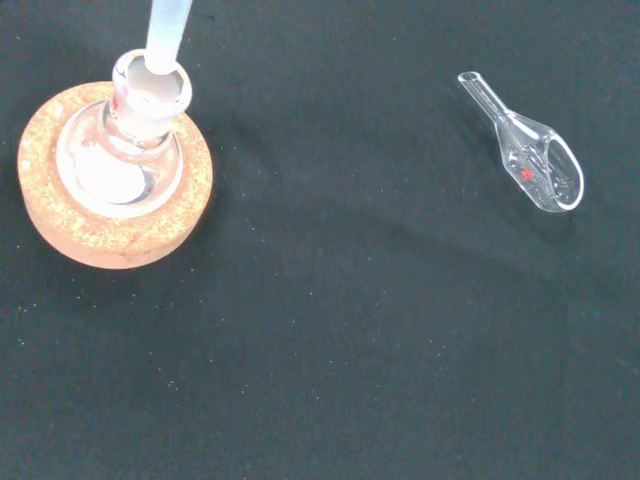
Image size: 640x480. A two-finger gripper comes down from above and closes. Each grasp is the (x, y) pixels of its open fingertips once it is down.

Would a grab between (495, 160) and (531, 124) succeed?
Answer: Yes

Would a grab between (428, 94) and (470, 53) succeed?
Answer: No

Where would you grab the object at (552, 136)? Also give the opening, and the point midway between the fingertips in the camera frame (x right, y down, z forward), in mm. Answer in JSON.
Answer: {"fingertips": [[488, 178], [542, 115]], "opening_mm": 69, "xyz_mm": [121, -60, 385]}

